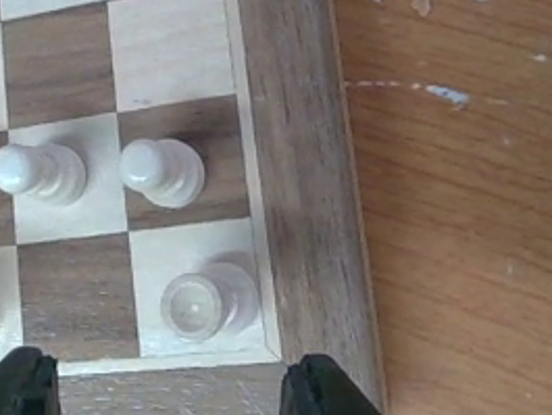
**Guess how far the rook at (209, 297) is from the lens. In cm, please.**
Roughly 16.4 cm.

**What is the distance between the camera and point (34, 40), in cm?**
Roughly 20.5 cm.

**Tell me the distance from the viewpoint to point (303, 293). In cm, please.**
Roughly 19.1 cm.

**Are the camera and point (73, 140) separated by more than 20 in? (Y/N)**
N.

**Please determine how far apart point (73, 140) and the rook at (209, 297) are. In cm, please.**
Roughly 6.4 cm.

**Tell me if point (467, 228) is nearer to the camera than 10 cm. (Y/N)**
N.

